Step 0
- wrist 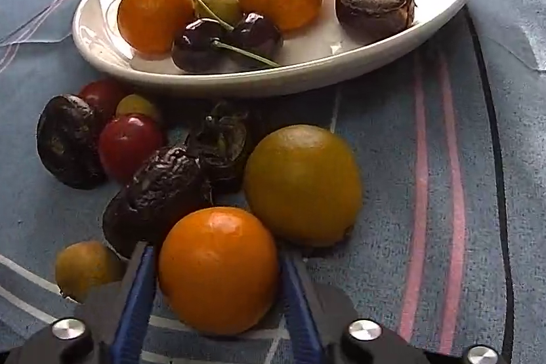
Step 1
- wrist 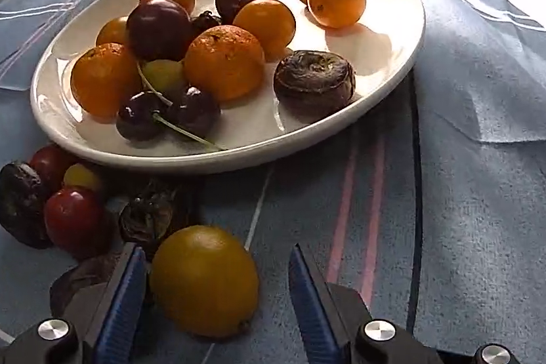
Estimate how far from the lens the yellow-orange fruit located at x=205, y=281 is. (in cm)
approx. 12.9 cm
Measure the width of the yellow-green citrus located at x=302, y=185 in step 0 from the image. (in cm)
approx. 3.8 cm
